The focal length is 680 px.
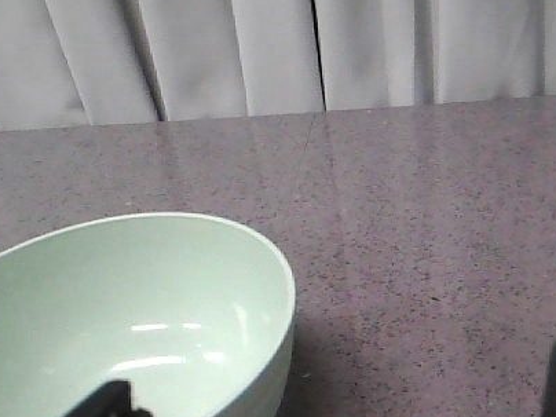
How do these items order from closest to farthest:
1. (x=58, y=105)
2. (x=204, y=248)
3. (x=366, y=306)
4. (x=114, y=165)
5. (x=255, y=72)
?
(x=204, y=248) < (x=366, y=306) < (x=114, y=165) < (x=255, y=72) < (x=58, y=105)

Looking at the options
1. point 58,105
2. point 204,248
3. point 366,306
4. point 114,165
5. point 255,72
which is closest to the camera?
point 204,248

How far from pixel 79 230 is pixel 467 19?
0.480 metres

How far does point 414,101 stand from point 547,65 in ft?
0.478

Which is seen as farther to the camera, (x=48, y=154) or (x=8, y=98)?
(x=8, y=98)

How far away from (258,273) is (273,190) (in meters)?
0.260

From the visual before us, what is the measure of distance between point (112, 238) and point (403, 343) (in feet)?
0.629

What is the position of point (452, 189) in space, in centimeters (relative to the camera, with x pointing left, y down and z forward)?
(-15.3, -1.7, 58.8)

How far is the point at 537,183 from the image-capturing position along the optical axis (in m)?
0.576

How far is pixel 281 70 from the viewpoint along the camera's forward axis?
0.771 meters

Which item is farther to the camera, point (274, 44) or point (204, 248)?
point (274, 44)

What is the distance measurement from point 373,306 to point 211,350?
11.9cm

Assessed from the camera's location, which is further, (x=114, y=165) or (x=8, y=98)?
(x=8, y=98)

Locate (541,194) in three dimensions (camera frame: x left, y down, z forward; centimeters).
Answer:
(-22.2, -1.2, 55.9)

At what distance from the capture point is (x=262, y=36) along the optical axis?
0.754m

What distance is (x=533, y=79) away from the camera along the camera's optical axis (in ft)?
2.400

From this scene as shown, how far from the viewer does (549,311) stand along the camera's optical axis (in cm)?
42.9

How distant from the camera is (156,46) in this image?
30.54 inches

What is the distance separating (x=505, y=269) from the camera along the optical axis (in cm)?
47.6

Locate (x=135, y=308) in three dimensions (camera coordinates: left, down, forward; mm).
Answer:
(88, 62, 426)

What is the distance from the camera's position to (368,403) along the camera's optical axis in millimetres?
385

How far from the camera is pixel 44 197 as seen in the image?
26.98 inches

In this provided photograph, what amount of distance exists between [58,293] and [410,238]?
0.263m
